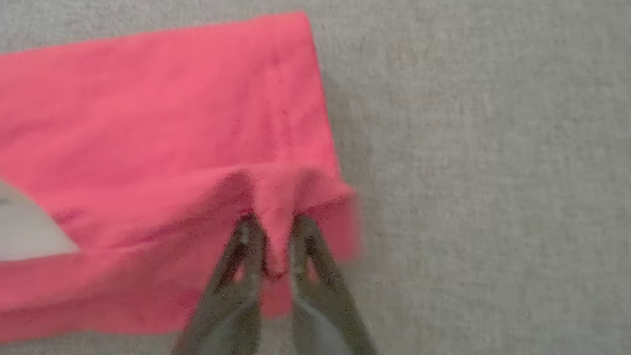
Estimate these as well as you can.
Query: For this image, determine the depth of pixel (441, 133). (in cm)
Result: 16.3 centimetres
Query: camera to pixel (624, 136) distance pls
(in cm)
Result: 16.7 centimetres
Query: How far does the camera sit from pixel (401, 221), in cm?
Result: 15.5 centimetres
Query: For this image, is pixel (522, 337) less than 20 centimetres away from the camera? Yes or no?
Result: Yes
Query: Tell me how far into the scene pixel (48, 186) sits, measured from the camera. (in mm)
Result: 131 millimetres
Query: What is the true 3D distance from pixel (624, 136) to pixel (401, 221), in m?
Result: 0.085 metres
